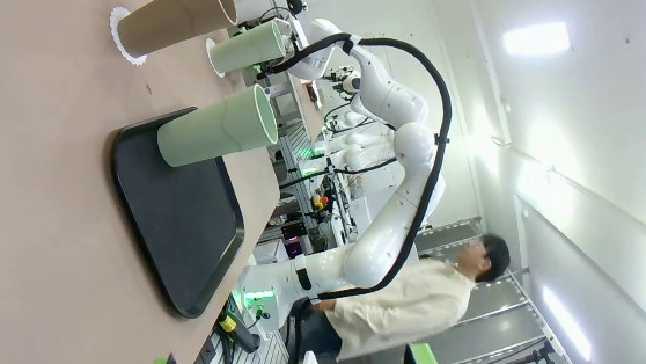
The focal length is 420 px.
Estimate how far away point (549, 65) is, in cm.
277.7
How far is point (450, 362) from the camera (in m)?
3.535
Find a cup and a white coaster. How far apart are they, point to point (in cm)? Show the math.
Cup: pixel (233, 125), depth ≈ 53.6 cm
White coaster: pixel (119, 13), depth ≈ 53.3 cm
Gap across the image ≈ 25.3 cm
Depth gap = 53.6 − 53.3 = 0.3 cm
Straight-line distance = √(gap across the image² + depth gap²) = √(25.3² + 0.3²) = 25.3 cm
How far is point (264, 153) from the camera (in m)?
1.139
